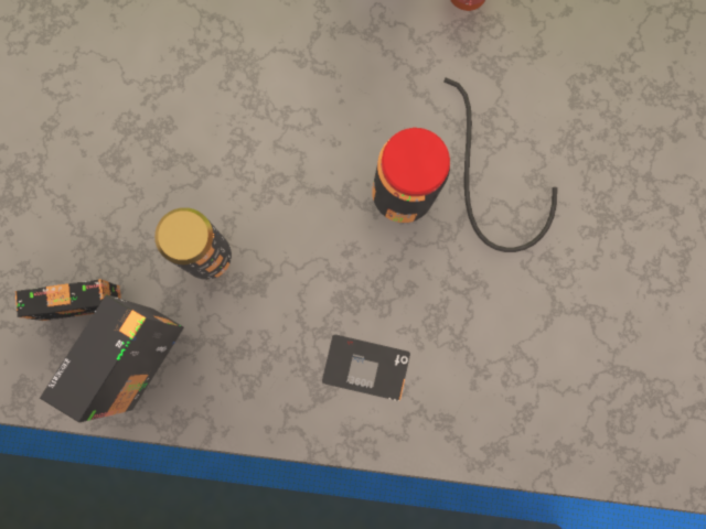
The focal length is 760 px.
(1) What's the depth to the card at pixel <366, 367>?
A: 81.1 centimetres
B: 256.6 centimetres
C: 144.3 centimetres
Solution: A
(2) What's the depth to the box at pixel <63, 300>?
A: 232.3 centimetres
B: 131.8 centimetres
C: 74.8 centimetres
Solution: C
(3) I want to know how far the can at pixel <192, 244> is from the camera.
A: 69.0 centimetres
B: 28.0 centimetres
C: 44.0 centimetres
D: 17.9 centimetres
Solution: A
